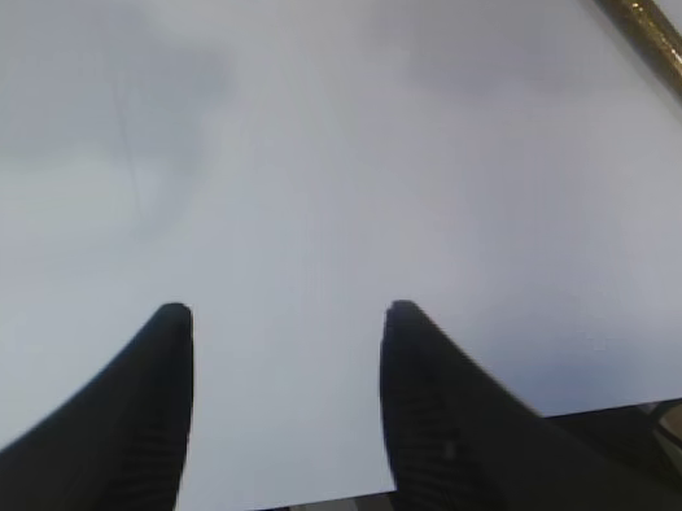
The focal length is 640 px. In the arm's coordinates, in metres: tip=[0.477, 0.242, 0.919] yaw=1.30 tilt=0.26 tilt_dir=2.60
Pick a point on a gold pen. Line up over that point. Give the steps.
Gold pen: pixel (626, 0)
Spot straight below the gripper: (257, 216)
Error right in the image ≈ 0.141 m
Error up in the image ≈ 0.085 m
Image right, in the arm's axes = (cos(yaw), sin(yaw)) = (cos(1.30), sin(1.30)) = (0.267, 0.964)
Image up, in the arm's axes = (-sin(yaw), cos(yaw)) = (-0.964, 0.267)
Move = error right × image right + error up × image up = 0.141 × (0.267, 0.964) + 0.085 × (-0.964, 0.267) = (-0.044, 0.159) m
New position = tip + move = (0.477, 0.242) + (-0.044, 0.159) = (0.433, 0.401) m
Distance to move = √((-0.044)² + 0.159²) = 0.165 m
Lined up to begin with (within 0.02 m)? 0.165 ≥ 0.02, so no
